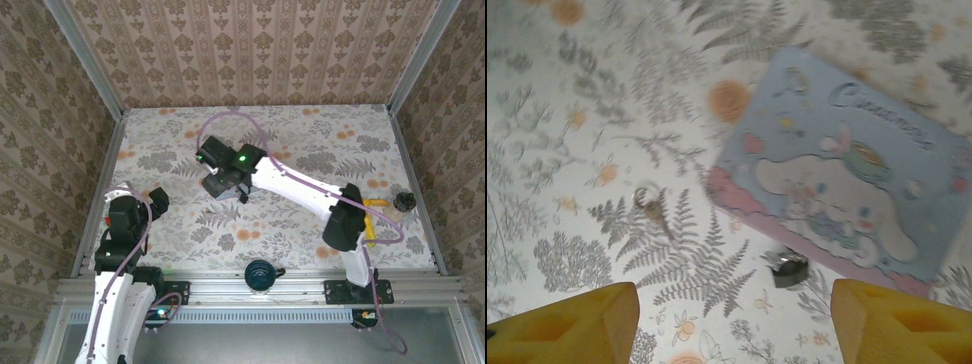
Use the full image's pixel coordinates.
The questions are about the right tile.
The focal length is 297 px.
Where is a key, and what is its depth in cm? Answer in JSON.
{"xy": [655, 214], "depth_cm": 26.8}
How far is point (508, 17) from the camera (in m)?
0.274
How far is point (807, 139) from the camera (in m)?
0.206
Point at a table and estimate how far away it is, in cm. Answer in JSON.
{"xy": [578, 91], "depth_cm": 27.3}
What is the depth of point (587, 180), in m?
0.266
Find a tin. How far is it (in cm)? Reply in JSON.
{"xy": [842, 174], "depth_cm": 20.5}
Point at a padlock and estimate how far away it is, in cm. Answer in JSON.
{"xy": [789, 267], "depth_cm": 26.1}
